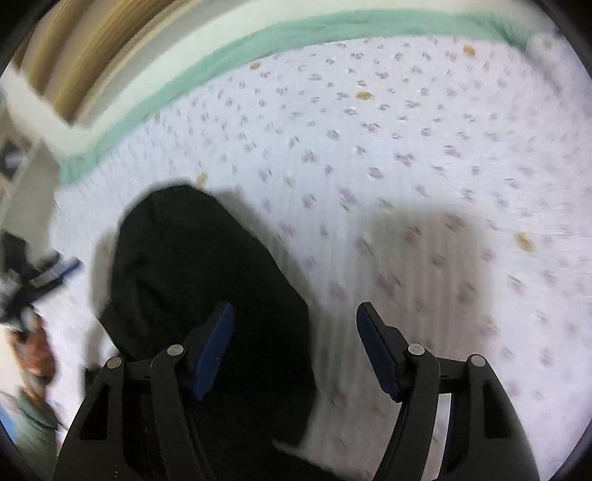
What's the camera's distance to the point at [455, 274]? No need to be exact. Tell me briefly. About 12 cm.
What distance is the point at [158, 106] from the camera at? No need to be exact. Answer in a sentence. The point at [158, 106] sits about 40 cm away.
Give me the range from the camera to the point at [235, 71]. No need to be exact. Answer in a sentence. The camera is 31 cm from the point at [235, 71].
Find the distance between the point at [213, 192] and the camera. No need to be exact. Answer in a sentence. The depth is 23 cm.
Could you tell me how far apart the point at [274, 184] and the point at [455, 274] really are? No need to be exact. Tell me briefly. 16 cm or so.
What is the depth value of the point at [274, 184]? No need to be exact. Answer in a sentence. That's 20 cm.
